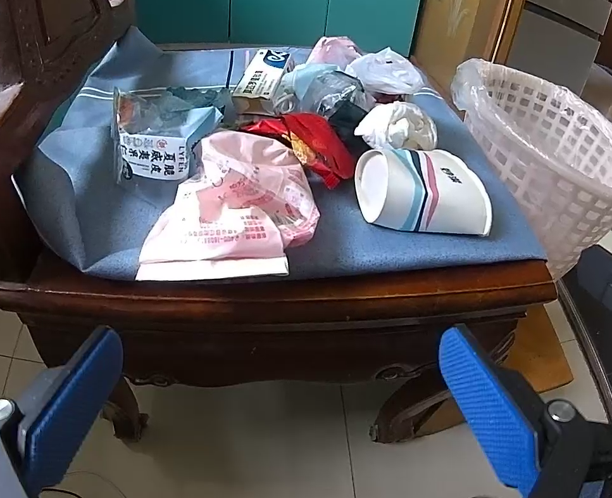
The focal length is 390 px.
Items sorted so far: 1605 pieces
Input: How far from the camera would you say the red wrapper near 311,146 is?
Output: 10.8 in
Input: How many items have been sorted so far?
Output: A total of 1605 pieces have been sorted so far.
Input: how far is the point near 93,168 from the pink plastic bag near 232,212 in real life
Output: 7.1 in
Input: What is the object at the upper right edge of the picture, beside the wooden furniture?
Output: It is a white perforated basket lined with a clear plastic bag.
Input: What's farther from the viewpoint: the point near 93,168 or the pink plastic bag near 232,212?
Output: the point near 93,168
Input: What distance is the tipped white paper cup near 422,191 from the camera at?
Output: 9.7 in
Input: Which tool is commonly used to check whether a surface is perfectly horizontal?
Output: A spirit level
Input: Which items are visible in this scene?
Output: Visible are a paper cup, several bags and wrappers, a small box, a blue cloth, carved wooden furniture and a lined basket.
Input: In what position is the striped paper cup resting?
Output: Lying on its side
